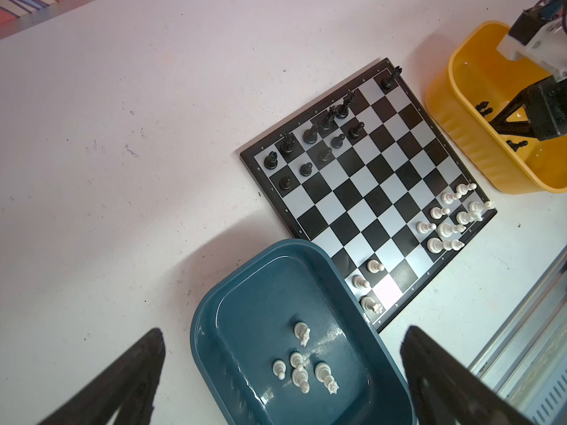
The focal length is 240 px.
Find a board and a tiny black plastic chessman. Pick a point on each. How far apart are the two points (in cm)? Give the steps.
Board: at (356, 207), depth ≈ 33.2 cm
Tiny black plastic chessman: at (271, 159), depth ≈ 30.4 cm
Difference across the image ≈ 13.0 cm
Depth difference = 33.2 − 30.4 = 2.8 cm
Straight-line distance = √(difference across the image² + depth difference²) = √(13.0² + 2.8²) = 13.3 cm
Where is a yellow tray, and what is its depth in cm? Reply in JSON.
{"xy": [547, 165], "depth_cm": 39.0}
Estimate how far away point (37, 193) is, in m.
0.289
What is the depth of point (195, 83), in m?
0.342
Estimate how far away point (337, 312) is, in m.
0.311
